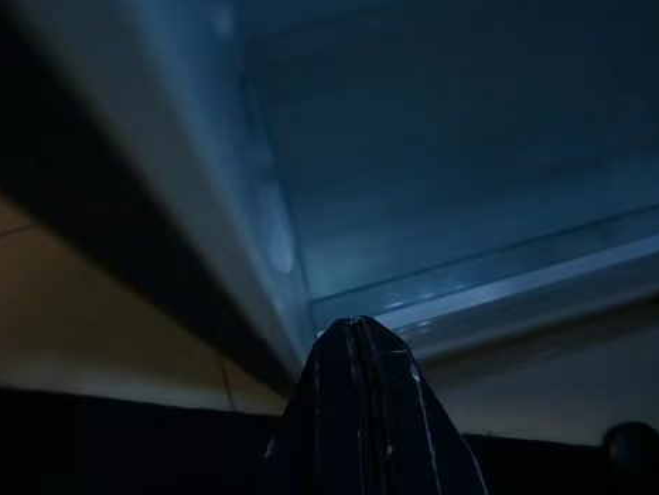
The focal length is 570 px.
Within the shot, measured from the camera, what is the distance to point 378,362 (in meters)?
0.09

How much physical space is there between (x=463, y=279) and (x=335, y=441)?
32.1 centimetres

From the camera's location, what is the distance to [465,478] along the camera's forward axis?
69 millimetres

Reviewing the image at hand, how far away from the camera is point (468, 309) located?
37.6 centimetres

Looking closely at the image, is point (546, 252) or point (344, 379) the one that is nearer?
point (344, 379)

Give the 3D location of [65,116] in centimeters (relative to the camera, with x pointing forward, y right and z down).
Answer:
(8.0, -3.7, -1.9)

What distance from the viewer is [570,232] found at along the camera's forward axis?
0.39m

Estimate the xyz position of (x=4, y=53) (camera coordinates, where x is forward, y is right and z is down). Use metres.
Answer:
(0.069, -0.040, -0.024)

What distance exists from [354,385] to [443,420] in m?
0.01

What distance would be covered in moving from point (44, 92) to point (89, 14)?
0.01 m

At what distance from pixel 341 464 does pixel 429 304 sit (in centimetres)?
31.3

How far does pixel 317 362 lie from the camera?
0.09 meters

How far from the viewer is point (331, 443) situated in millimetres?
71

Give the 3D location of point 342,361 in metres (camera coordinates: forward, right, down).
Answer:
(0.086, 0.002, 0.018)

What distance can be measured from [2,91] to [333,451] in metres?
0.06

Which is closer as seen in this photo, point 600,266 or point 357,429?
point 357,429

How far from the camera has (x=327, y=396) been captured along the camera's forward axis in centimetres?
7.9

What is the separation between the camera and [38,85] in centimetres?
7.4

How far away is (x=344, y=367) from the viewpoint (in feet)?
0.28

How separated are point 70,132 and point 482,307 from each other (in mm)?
335

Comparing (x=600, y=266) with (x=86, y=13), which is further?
(x=600, y=266)
